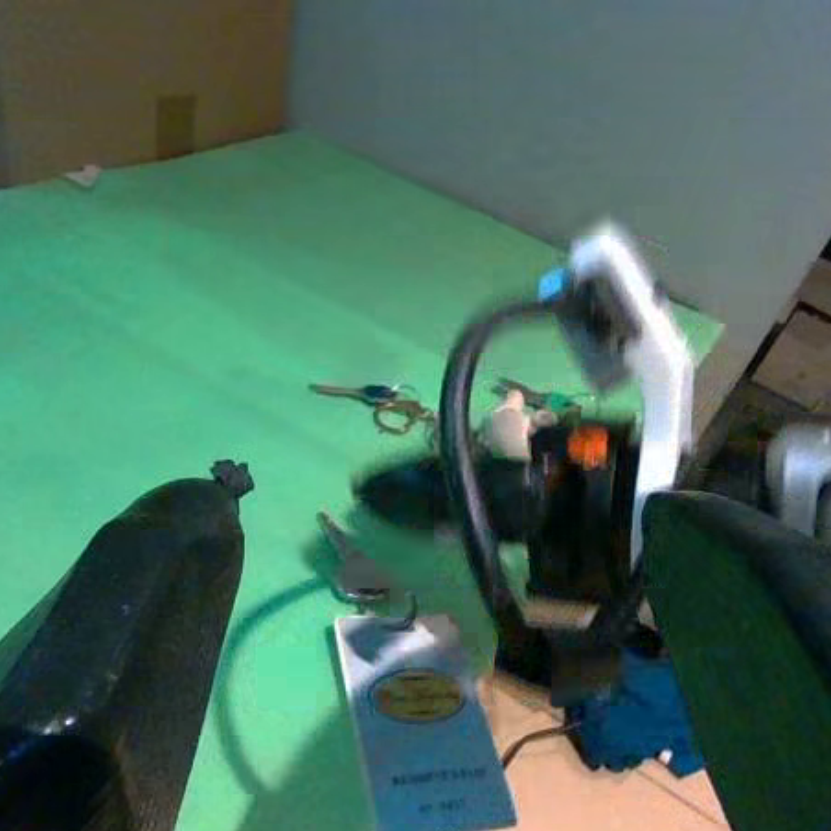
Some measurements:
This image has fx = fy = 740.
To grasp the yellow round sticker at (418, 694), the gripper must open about 0.018 m.
